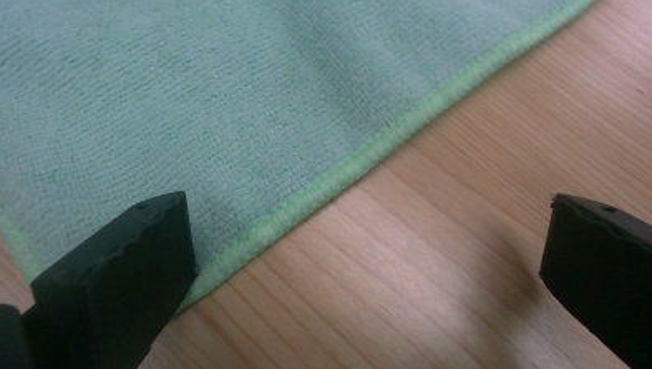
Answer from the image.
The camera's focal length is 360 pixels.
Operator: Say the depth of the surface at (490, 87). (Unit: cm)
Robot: 12.1 centimetres
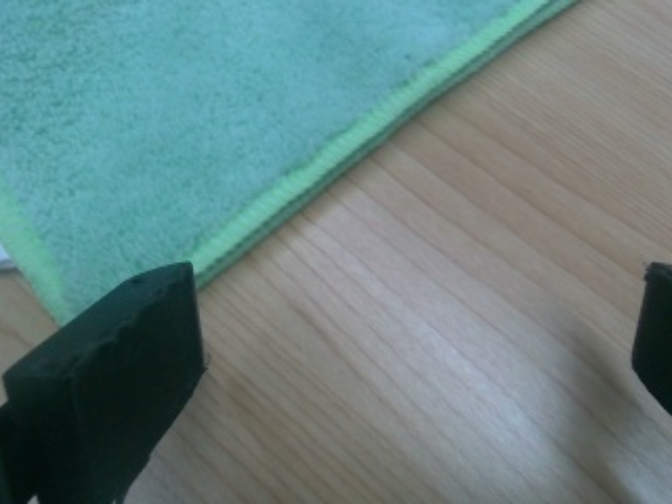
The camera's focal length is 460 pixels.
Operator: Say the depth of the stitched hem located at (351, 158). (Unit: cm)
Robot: 12.9 centimetres
